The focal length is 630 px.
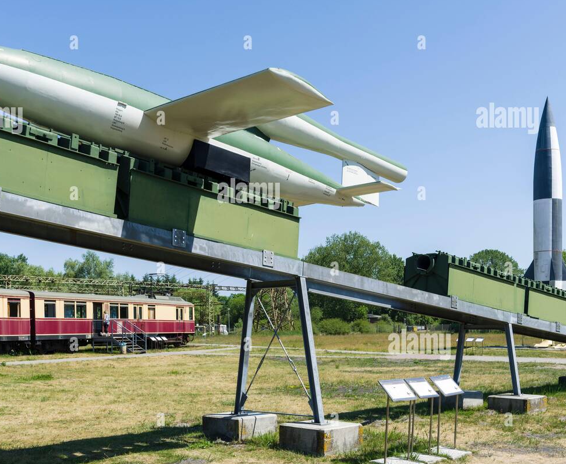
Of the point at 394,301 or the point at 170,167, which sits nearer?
the point at 170,167

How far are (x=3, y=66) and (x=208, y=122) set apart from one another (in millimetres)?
3436

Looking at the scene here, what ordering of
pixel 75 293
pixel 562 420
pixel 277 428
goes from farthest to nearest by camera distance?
1. pixel 75 293
2. pixel 562 420
3. pixel 277 428

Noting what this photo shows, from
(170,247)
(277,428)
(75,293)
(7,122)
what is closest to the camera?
(7,122)

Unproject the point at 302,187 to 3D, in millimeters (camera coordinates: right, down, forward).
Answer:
(452, -1031, 14586)

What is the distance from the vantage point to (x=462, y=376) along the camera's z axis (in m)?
27.7

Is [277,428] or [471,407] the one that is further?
[471,407]

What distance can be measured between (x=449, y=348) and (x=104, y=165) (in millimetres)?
51826

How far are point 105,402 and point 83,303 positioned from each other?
67.4ft

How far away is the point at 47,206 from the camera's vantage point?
28.0 ft

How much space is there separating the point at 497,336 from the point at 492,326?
55065 millimetres

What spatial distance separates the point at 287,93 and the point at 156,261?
398cm

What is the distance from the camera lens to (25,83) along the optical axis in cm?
979

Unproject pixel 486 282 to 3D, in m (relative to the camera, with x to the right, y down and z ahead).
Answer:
(5.65, 1.39, 17.79)

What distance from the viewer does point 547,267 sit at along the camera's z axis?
1710 inches

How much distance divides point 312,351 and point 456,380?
7.23 meters

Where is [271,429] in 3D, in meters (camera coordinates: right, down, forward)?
(-0.23, 4.09, 13.09)

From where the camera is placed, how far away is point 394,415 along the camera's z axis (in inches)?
668

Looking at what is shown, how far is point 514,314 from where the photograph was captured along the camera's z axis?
1839 centimetres

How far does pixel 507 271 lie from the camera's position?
19045 millimetres

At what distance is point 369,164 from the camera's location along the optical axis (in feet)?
54.2

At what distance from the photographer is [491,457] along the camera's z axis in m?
11.9
